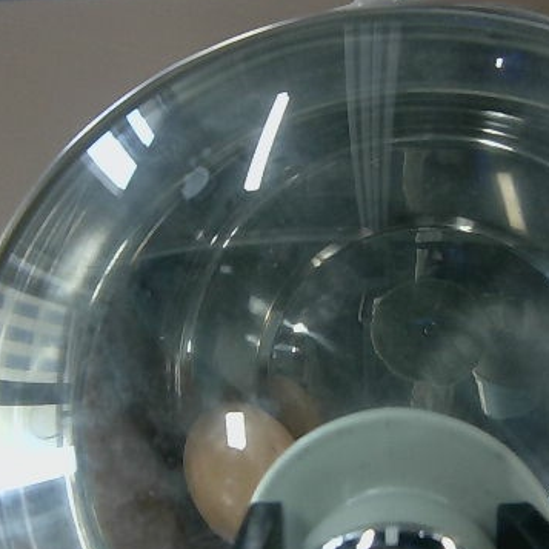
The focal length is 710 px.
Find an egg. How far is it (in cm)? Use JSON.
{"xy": [236, 440], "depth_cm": 25.5}
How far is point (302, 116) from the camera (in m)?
0.210
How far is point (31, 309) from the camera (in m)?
0.198
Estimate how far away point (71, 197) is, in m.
0.189
